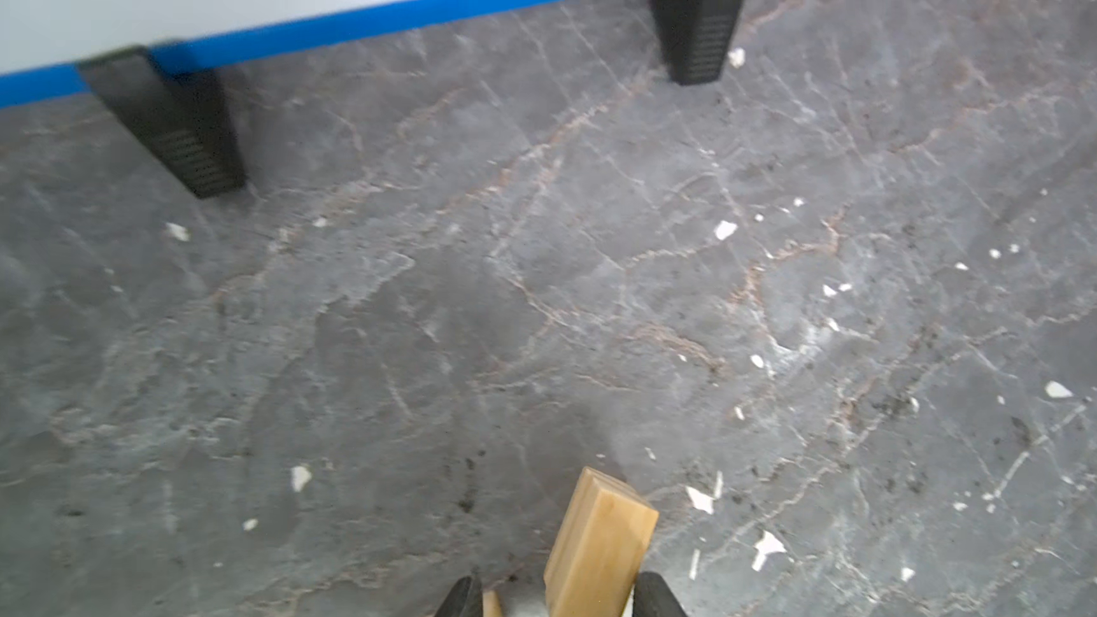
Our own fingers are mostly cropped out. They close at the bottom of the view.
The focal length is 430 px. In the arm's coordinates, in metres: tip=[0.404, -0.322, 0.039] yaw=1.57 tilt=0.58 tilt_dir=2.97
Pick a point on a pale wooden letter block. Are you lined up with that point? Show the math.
Pale wooden letter block: at (600, 561)
Spot straight below the gripper: (558, 605)
Offset right in the image ≈ 0.008 m
Offset up in the image ≈ 0.010 m
Image right, in the arm's axes = (cos(yaw), sin(yaw)) = (cos(1.57), sin(1.57)) = (0.001, 1.000)
Image up, in the arm's axes = (-sin(yaw), cos(yaw)) = (-1.000, 0.001)
Move = offset right × image right + offset up × image up = 0.008 × (0.001, 1.000) + 0.010 × (-1.000, 0.001) = (-0.010, 0.008) m
New position = tip + move = (0.404, -0.322) + (-0.010, 0.008) = (0.394, -0.314) m
Length of the move = √((-0.010)² + 0.008²) = 0.013 m
Lined up (within 0.02 m)? 0.013 < 0.02, so yes
